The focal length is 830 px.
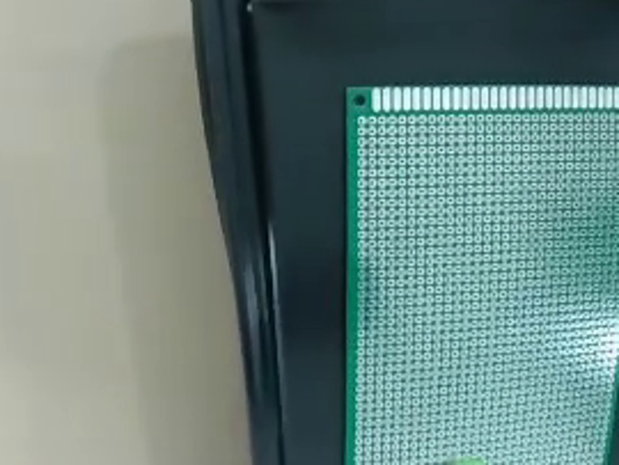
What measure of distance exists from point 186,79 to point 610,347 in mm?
138

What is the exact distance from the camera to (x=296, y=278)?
0.20m

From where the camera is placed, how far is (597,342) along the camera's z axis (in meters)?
0.22

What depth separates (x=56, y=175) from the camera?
187 mm

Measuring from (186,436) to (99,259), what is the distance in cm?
5.2

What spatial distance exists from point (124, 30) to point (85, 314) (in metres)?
0.07

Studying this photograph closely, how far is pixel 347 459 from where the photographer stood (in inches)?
8.48

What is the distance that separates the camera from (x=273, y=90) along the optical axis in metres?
0.19

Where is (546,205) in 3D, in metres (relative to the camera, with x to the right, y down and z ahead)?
(0.062, -0.007, 0.211)

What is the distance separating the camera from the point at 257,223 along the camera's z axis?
169 millimetres

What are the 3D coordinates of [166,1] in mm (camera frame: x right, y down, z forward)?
(-33, -54, 185)

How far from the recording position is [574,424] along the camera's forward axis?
227mm

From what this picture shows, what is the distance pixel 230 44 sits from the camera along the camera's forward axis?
16.1cm

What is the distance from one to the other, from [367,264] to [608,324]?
0.07 m

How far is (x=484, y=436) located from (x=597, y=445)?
0.126 ft

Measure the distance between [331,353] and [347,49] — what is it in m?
0.08

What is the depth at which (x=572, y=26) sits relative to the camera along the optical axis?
20.3 cm

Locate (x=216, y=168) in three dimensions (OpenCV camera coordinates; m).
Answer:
(-0.018, -0.013, 0.165)
